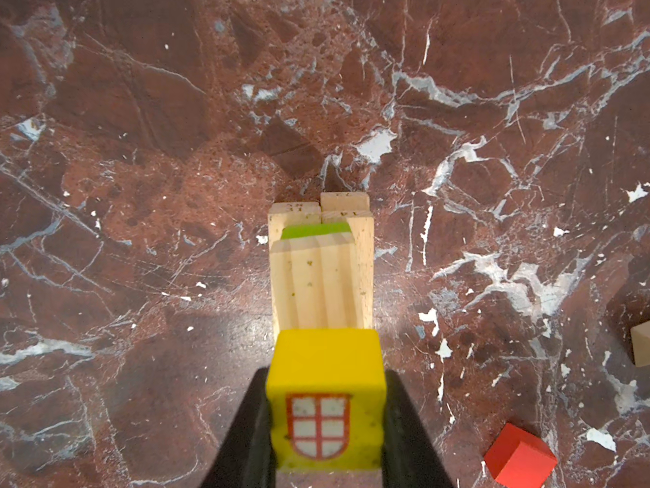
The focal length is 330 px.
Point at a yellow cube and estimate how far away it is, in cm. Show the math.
Location: (324, 364)
Endpoints: (268, 401), (385, 398)
Size in pixels = √((385 - 268)² + (401 - 398)²) = 117 px
Real size ≈ 2.8 cm
Distance = focal length · real size / size in pixels = 330 · 2.8 / 117 = 7.9 cm
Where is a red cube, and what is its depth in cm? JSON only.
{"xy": [520, 460], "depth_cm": 20.3}
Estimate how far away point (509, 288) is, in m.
0.20
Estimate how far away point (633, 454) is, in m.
0.23
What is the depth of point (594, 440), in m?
0.22
